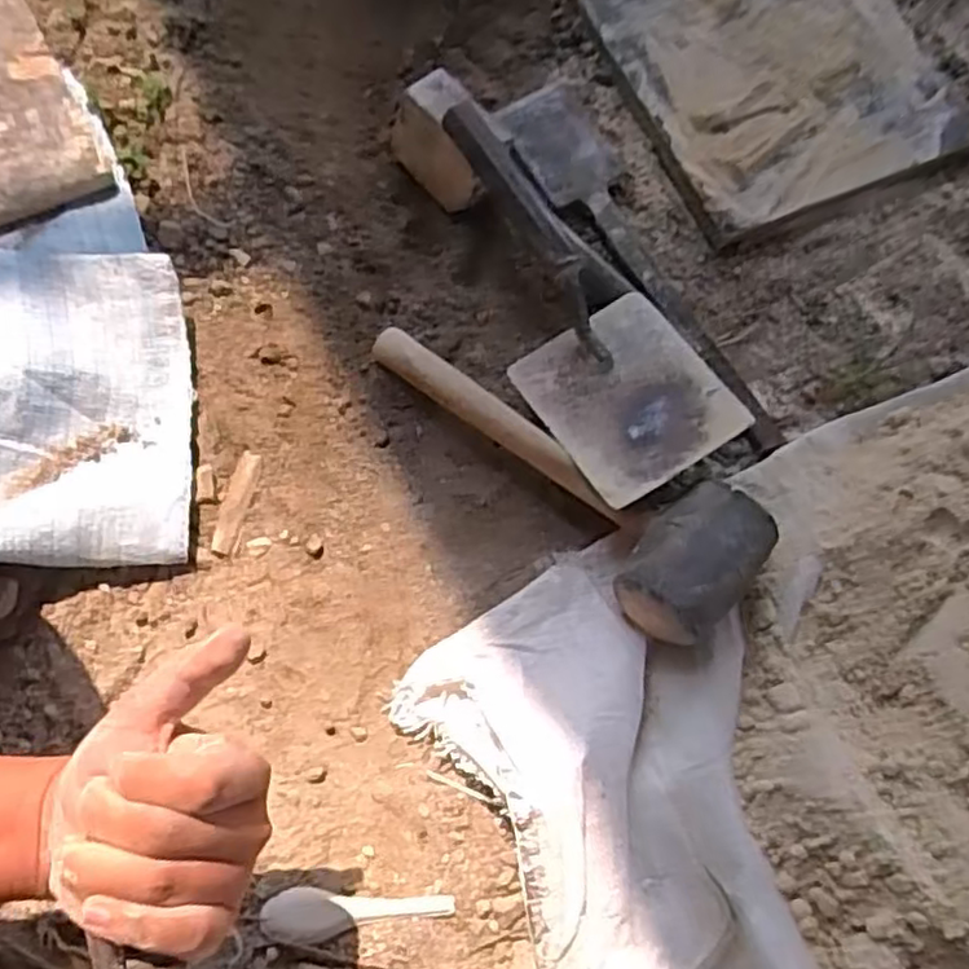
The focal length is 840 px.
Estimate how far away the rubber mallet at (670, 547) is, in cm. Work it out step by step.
Opposite edges: (371, 352), (771, 553)
True span across the view: about 29.3 cm
Span in pixels = sqrt((771 - 371)^2 + (553 - 352)^2) = 448 px
Depth = focal length * true span / span in pixels = 840 * 29.3 / 448 = 54.9 cm
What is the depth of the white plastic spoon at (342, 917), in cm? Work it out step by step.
Opposite edges: (256, 917), (452, 917)
True span across the view: about 11.7 cm
Span in pixels = 452 - 256 = 196 px
Depth = focal length * true span / span in pixels = 840 * 11.7 / 196 = 50.1 cm
